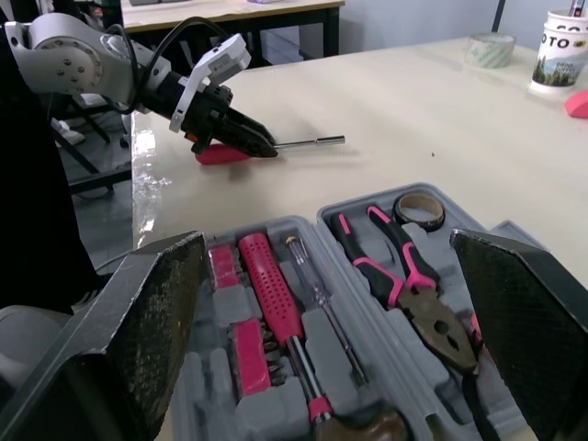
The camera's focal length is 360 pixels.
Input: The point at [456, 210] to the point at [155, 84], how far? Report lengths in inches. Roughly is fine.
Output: Around 12 in
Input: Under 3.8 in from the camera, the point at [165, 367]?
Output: Yes
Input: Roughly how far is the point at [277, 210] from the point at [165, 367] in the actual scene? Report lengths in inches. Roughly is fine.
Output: Around 11 in
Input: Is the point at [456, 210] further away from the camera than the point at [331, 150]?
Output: No
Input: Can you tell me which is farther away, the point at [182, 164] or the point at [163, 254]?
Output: The point at [182, 164]
